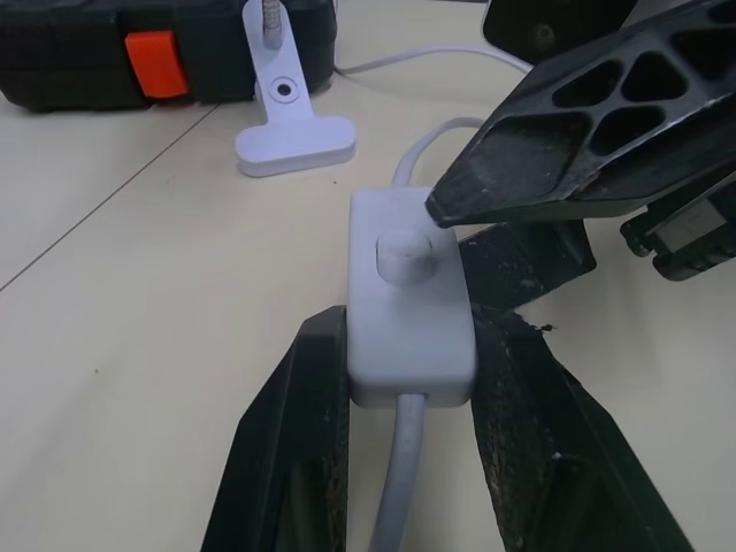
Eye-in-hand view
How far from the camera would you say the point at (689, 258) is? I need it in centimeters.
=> 11.3
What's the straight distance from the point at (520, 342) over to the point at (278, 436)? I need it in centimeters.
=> 4.0
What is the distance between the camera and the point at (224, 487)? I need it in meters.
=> 0.058
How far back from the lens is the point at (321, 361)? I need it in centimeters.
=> 7.3
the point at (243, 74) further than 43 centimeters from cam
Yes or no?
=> No
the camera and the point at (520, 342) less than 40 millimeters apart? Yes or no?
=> No
